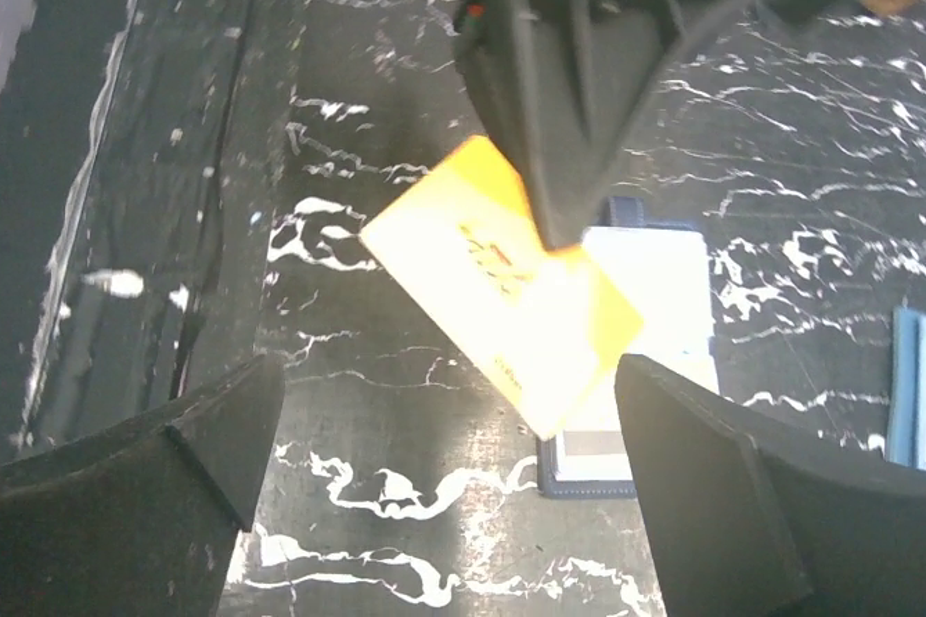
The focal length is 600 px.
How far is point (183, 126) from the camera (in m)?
0.342
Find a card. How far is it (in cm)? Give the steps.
Position in the image: (494, 284)
Opposite edges: (417, 183), (599, 385)
Size in pixels = √((599 − 417)² + (385 − 183)²) = 272 px
Real size ≈ 8.6 cm
Distance from the camera = focal length × real size / size in pixels = 600 × 8.6 / 272 = 19.0 cm
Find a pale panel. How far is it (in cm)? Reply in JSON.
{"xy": [660, 306], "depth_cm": 33.3}
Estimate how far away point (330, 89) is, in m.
0.360
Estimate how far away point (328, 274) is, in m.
0.326
